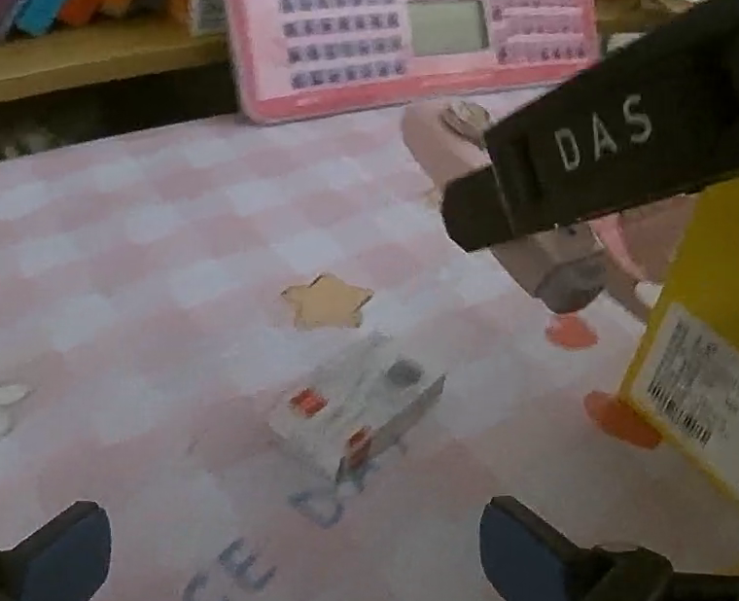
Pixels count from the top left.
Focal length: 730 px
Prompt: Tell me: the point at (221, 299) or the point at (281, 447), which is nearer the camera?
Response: The point at (281, 447)

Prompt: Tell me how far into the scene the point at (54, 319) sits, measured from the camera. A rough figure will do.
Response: 264 millimeters

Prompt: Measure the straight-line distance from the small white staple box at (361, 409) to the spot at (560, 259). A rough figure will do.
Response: 88 millimeters

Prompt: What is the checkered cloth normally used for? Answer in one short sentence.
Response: It is used to cover and protect a table.

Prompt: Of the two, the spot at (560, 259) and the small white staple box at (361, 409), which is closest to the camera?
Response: The spot at (560, 259)

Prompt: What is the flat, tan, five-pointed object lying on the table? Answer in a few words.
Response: A star-shaped cutout

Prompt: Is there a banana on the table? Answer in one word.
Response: No

